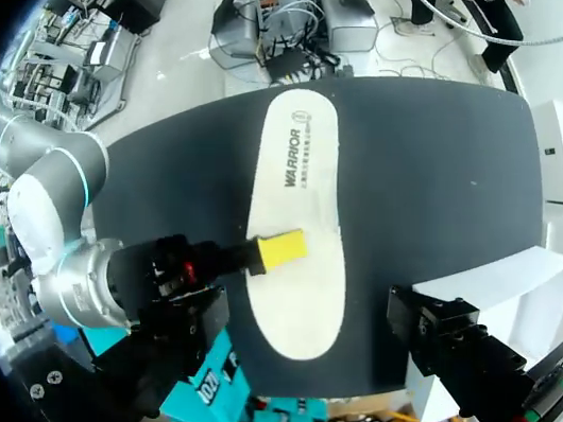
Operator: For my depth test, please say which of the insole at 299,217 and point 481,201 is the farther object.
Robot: Point 481,201.
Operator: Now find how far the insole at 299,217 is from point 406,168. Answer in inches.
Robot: 9.9 in.
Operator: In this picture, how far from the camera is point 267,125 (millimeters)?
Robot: 186 mm.
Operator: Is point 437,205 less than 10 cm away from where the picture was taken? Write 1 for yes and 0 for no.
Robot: 0
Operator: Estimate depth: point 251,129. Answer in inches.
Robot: 14.5 in.
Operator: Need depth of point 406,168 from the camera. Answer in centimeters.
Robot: 32.5 cm.
